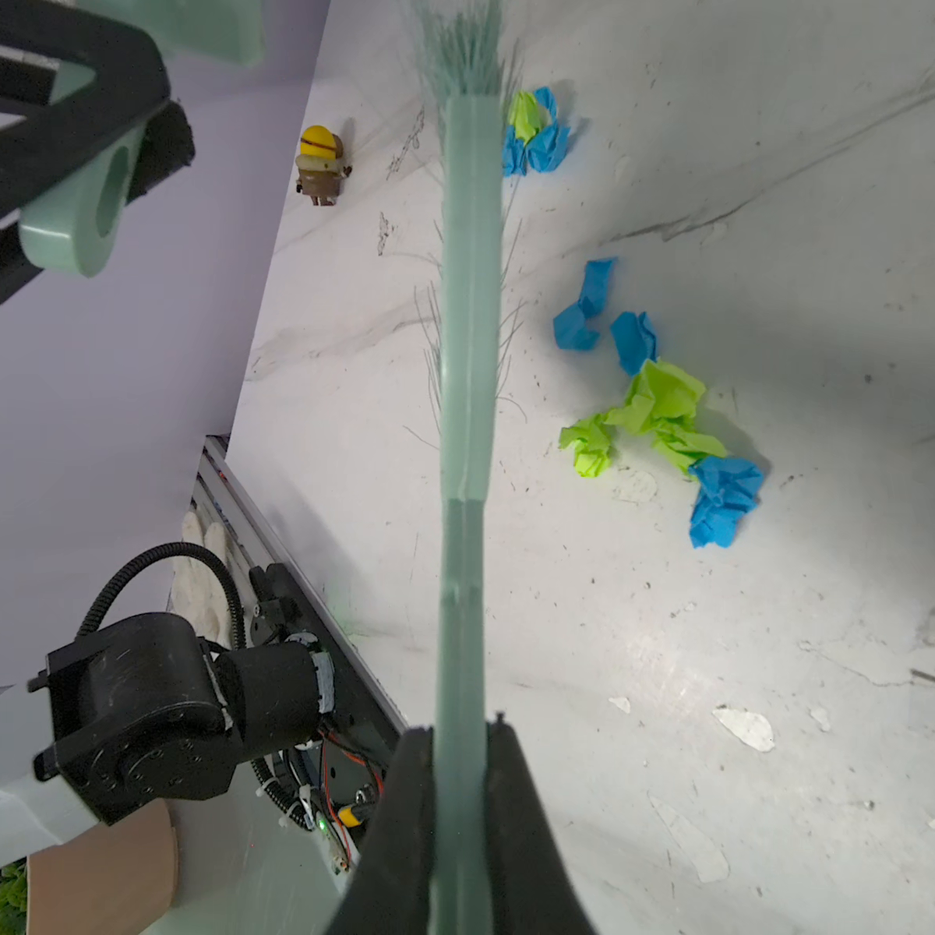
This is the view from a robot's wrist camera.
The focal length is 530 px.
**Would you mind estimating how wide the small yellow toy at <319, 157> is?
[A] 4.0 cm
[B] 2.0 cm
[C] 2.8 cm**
A

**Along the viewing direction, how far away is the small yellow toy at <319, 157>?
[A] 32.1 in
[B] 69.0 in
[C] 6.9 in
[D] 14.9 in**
D

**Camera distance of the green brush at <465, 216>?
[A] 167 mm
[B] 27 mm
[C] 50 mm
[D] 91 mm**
D

